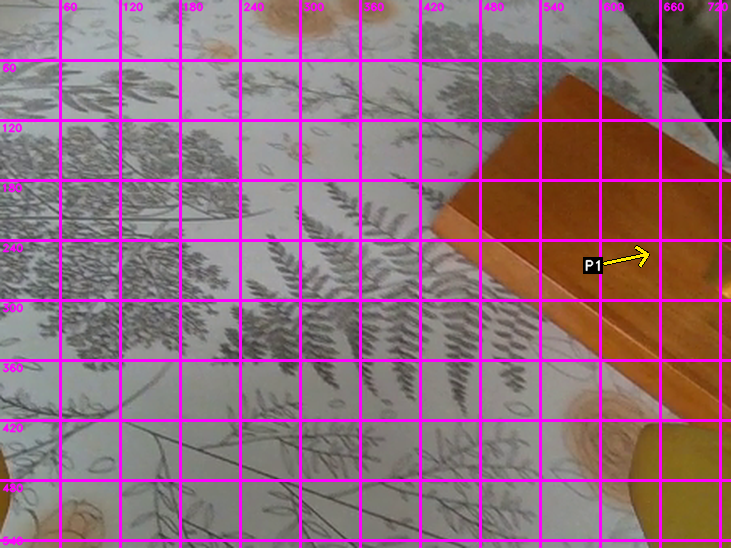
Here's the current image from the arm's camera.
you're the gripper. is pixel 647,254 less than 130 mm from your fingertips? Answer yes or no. no
